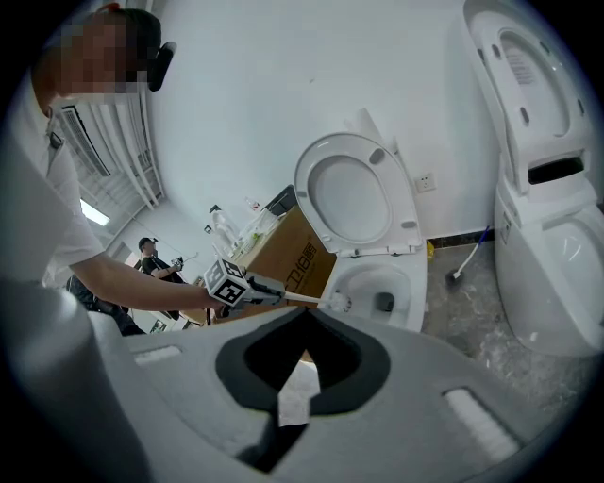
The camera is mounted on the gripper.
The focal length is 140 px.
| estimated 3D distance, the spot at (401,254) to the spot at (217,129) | 49.2 inches |
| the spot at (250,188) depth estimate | 41.2 inches |
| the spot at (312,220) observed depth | 20.7 inches |
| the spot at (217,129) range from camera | 29.3 inches |
